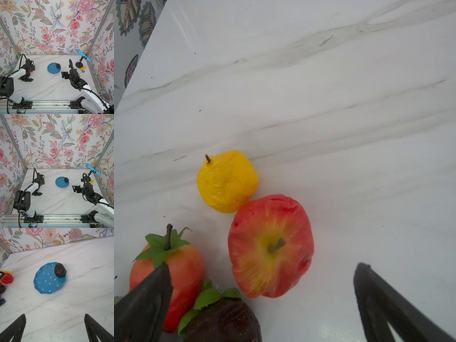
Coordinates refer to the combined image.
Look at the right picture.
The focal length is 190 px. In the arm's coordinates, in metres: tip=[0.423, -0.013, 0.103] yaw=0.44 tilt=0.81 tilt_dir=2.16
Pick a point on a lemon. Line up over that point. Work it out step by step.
Lemon: at (227, 182)
Where the gripper would land: (270, 266)
Error right in the picture ≈ -0.037 m
Error up in the picture ≈ 0.057 m
Picture right, in the arm's axes = (cos(yaw), sin(yaw)) = (cos(0.44), sin(0.44)) = (0.905, 0.426)
Picture up, in the arm's axes = (-sin(yaw), cos(yaw)) = (-0.426, 0.905)
Move = error right · picture right + error up · picture up = -0.037 · (0.905, 0.426) + 0.057 · (-0.426, 0.905) = (-0.058, 0.036) m
Goal = tip + move = (0.423, -0.013) + (-0.058, 0.036) = (0.365, 0.023) m
Length of the move = √((-0.058)² + 0.036²) = 0.068 m
Lined up already (within 0.02 m)? 0.068 ≥ 0.02, so no
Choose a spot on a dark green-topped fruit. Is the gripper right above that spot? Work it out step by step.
Dark green-topped fruit: at (223, 321)
Where the gripper would land: (270, 266)
Error right in the picture ≈ -0.037 m
Error up in the picture ≈ -0.037 m
Picture right, in the arm's axes = (cos(yaw), sin(yaw)) = (cos(0.44), sin(0.44)) = (0.905, 0.426)
Picture up, in the arm's axes = (-sin(yaw), cos(yaw)) = (-0.426, 0.905)
Move = error right · picture right + error up · picture up = -0.037 · (0.905, 0.426) + (-0.037) · (-0.426, 0.905) = (-0.018, -0.049) m
Goal = tip + move = (0.423, -0.013) + (-0.018, -0.049) = (0.405, -0.062) m
Length of the move = √((-0.018)² + (-0.049)²) = 0.052 m
Lined up (within 0.02 m)? 0.052 ≥ 0.02, so no
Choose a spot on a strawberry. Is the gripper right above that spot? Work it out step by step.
Strawberry: at (185, 266)
Where the gripper would land: (270, 266)
Error right in the picture ≈ -0.073 m
Error up in the picture ≈ -0.004 m
Picture right, in the arm's axes = (cos(yaw), sin(yaw)) = (cos(0.44), sin(0.44)) = (0.905, 0.426)
Picture up, in the arm's axes = (-sin(yaw), cos(yaw)) = (-0.426, 0.905)
Move = error right · picture right + error up · picture up = -0.073 · (0.905, 0.426) + (-0.004) · (-0.426, 0.905) = (-0.064, -0.035) m
Goal = tip + move = (0.423, -0.013) + (-0.064, -0.035) = (0.359, -0.048) m
Length of the move = √((-0.064)² + (-0.035)²) = 0.073 m
Lined up (within 0.02 m)? 0.073 ≥ 0.02, so no
